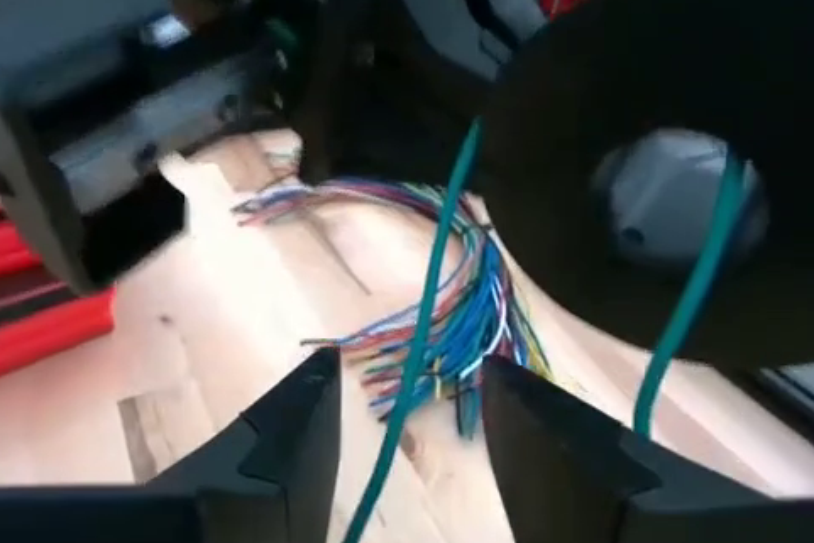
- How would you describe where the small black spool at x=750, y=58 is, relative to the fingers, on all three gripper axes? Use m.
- 0.036 m to the right, then 0.058 m up, then 0.026 m back
